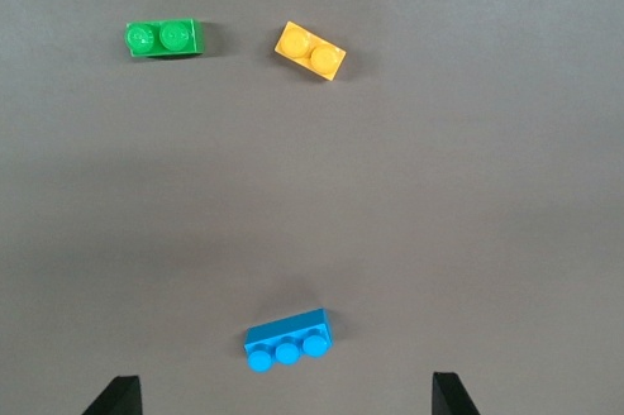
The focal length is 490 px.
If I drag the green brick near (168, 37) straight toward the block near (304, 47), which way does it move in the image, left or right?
right
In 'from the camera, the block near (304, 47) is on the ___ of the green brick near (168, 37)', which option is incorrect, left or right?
left
